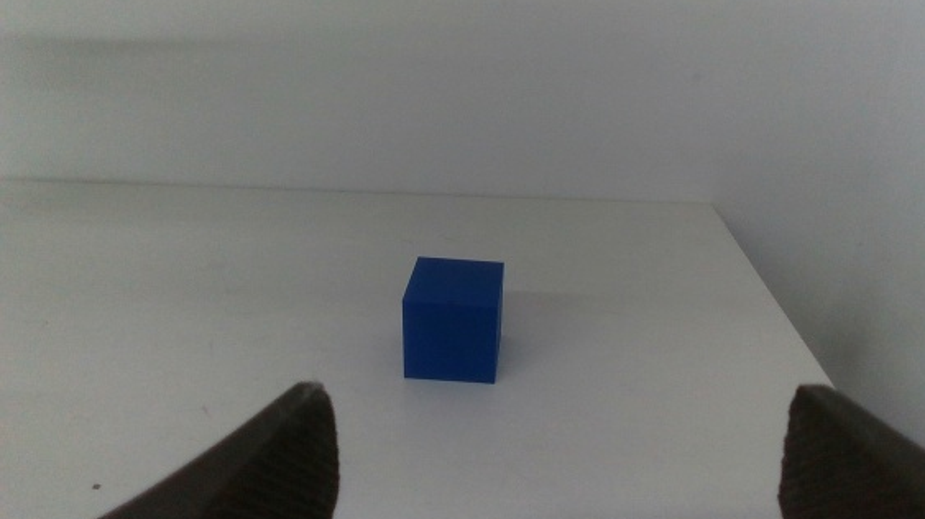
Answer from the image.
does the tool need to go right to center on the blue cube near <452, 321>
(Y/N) N.
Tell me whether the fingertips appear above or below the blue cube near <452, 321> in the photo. Below.
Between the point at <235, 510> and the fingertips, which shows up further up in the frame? The fingertips.
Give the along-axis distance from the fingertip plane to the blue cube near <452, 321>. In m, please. 0.25
